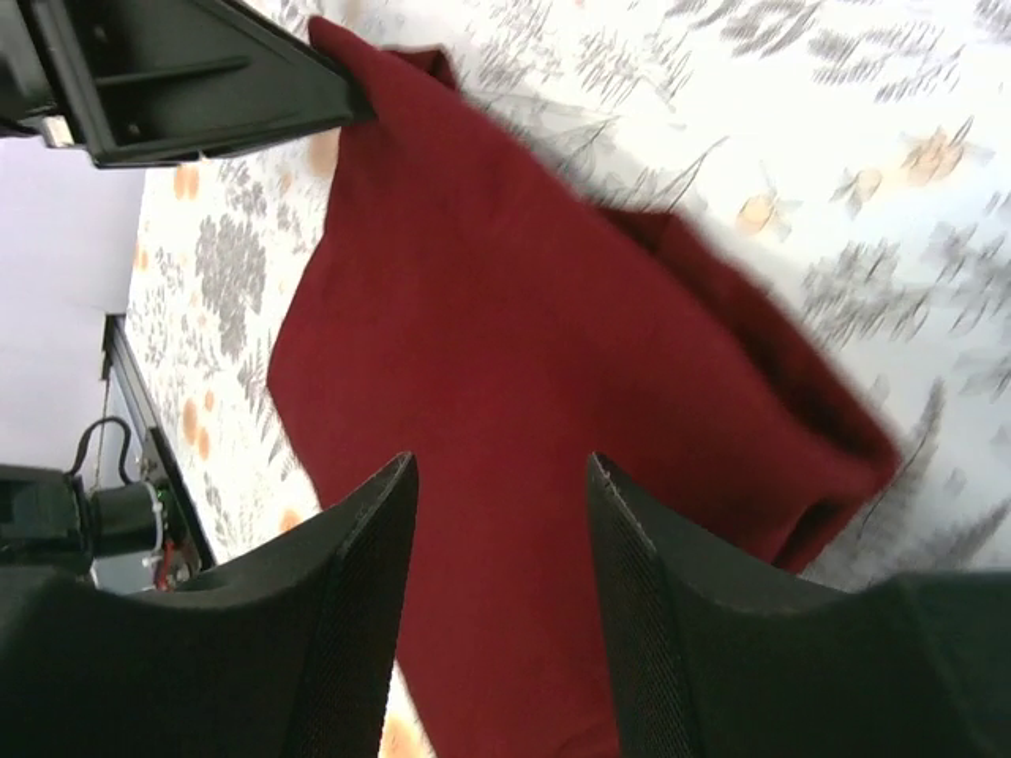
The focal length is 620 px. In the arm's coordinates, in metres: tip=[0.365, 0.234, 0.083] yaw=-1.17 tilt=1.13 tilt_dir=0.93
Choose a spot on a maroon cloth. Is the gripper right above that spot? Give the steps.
Maroon cloth: at (499, 327)
Going straight down, the gripper lands at: (627, 453)
Error right in the image ≈ -0.055 m
Error up in the image ≈ 0.043 m
Image right, in the arm's axes = (cos(yaw), sin(yaw)) = (cos(-1.17), sin(-1.17)) = (0.390, -0.921)
Image up, in the arm's axes = (-sin(yaw), cos(yaw)) = (0.921, 0.390)
Move = error right × image right + error up × image up = -0.055 × (0.390, -0.921) + 0.043 × (0.921, 0.390) = (0.018, 0.067) m
Target = tip + move = (0.365, 0.234) + (0.018, 0.067) = (0.383, 0.301) m
Length of the move = √(0.018² + 0.067²) = 0.069 m
Lined up (within 0.02 m)? 0.069 ≥ 0.02, so no
